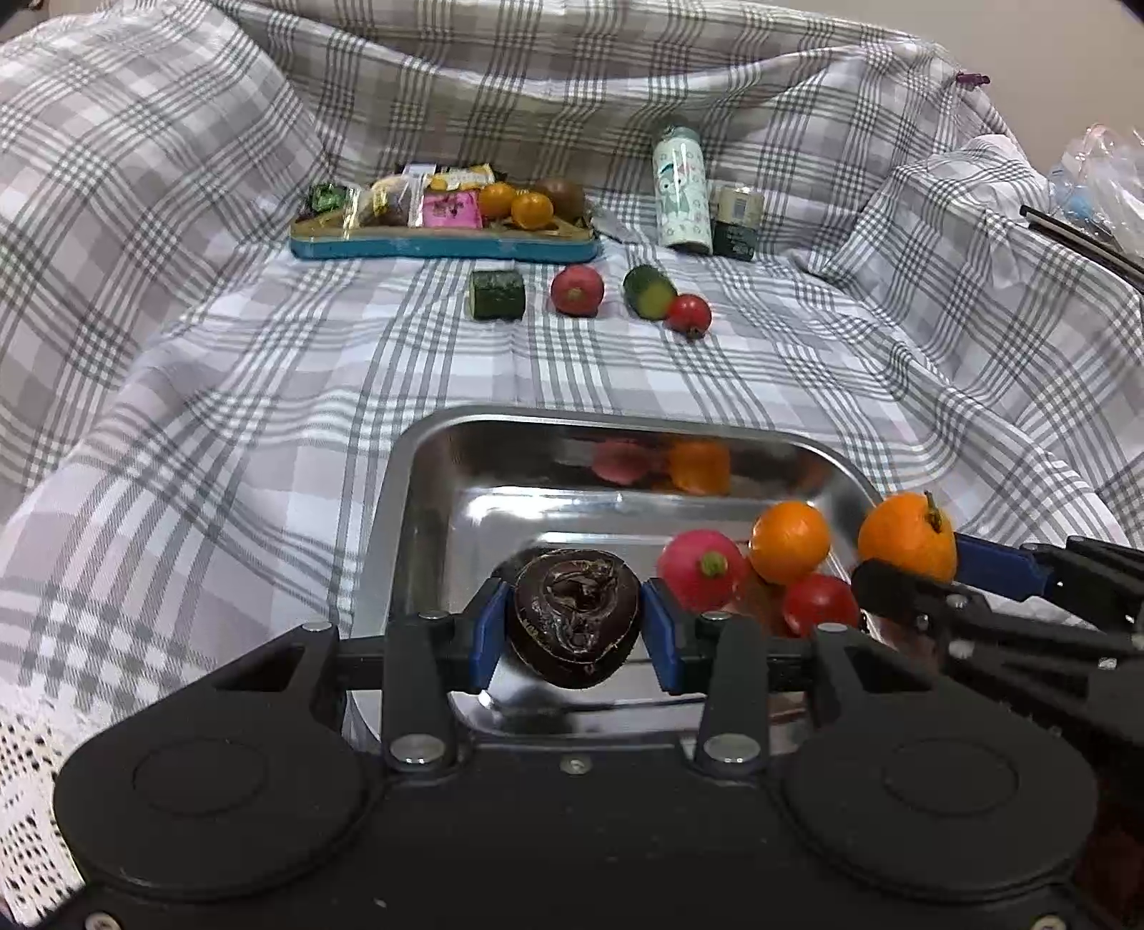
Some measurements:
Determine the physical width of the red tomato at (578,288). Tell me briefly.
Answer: Probably around 0.039 metres.
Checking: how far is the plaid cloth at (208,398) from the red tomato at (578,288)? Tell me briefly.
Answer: My estimate is 0.261 metres.
